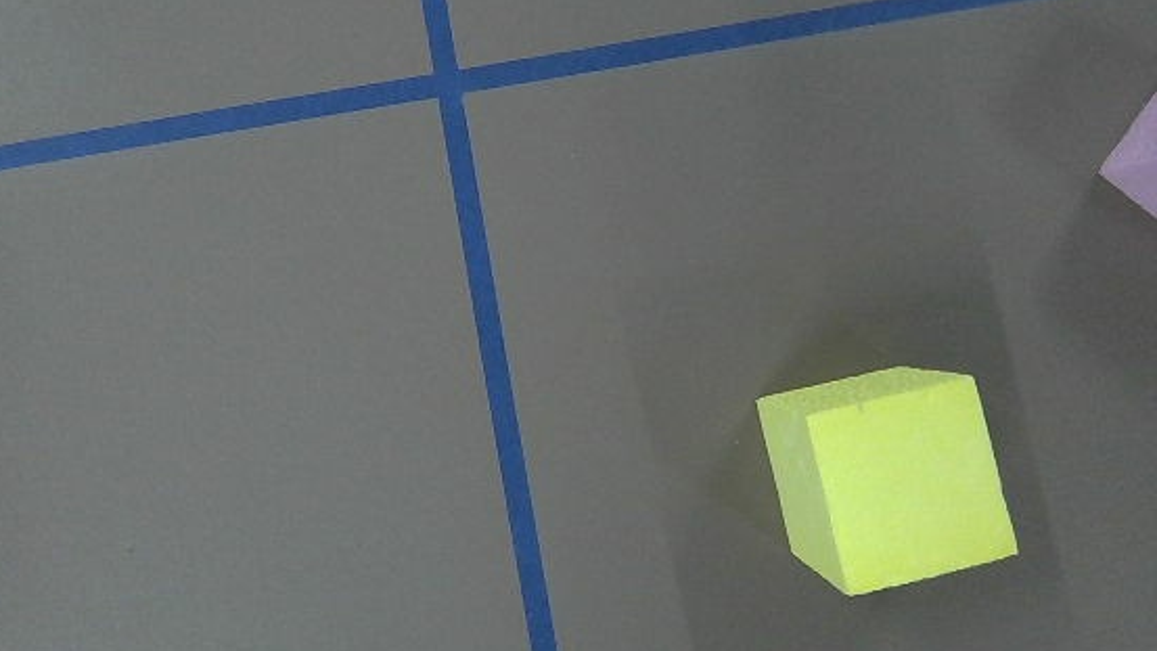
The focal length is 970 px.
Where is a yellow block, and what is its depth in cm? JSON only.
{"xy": [886, 472], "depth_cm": 32.7}
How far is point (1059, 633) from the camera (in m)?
0.387
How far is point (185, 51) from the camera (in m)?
0.402
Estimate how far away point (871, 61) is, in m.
0.403
